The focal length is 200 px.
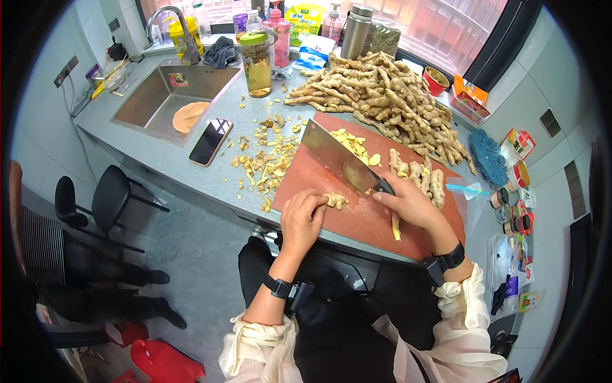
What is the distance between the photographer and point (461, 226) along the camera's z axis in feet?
1.378

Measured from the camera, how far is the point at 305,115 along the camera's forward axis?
21.22 inches

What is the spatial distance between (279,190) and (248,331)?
304mm

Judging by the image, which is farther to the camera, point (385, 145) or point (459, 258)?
point (385, 145)

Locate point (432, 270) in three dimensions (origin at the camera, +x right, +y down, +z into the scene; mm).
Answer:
(220, 145, 268)

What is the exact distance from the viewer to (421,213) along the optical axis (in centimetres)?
28.0

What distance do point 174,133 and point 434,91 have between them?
3.618 ft

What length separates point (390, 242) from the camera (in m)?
0.398

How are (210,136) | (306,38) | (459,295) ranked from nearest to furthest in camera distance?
(459,295) → (210,136) → (306,38)

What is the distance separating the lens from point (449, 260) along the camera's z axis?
26.7 cm

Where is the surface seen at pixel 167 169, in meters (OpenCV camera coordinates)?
(-0.387, -0.048, 0.441)

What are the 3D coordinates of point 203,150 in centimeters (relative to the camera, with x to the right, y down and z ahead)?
(-27.1, -9.5, 45.6)

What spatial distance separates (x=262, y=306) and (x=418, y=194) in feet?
1.137

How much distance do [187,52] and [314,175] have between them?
2.299 ft

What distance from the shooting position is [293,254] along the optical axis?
0.363m

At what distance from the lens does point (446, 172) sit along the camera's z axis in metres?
0.478

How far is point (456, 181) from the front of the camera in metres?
0.475

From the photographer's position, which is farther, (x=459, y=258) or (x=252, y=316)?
(x=252, y=316)

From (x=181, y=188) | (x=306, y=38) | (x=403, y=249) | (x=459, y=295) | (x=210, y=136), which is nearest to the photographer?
(x=459, y=295)

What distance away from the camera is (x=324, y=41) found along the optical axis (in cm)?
58.5

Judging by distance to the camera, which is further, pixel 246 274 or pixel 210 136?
pixel 246 274

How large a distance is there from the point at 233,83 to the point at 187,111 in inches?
14.36

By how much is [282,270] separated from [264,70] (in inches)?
18.97
